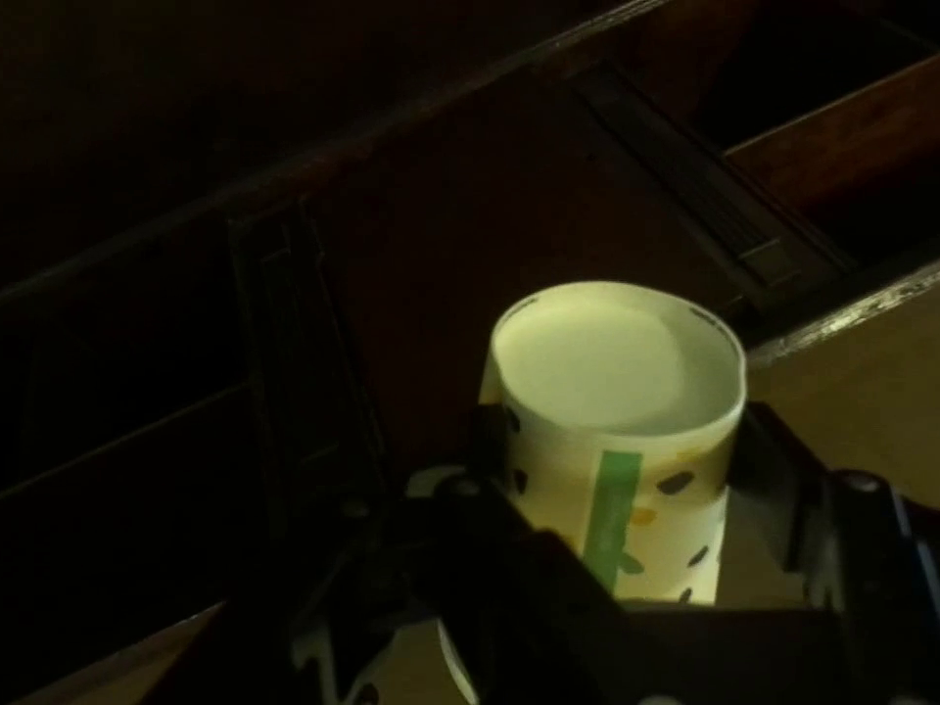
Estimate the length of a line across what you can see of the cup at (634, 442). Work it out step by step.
Physical span ≈ 4.8 cm
Opposite edges: (508, 422), (729, 458)
Apparent span = sqrt((729 - 508)^2 + (458 - 422)^2) = 224 px
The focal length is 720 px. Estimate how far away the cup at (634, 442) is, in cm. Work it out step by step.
Distance = focal length * physical span / apparent span = 720 * 4.8 / 224 = 15.4 cm
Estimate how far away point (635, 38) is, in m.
0.43
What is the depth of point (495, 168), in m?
0.37
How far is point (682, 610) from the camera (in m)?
0.10
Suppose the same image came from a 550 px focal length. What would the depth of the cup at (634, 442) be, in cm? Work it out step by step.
Distance = focal length * physical span / apparent span = 550 * 4.8 / 224 = 11.8 cm
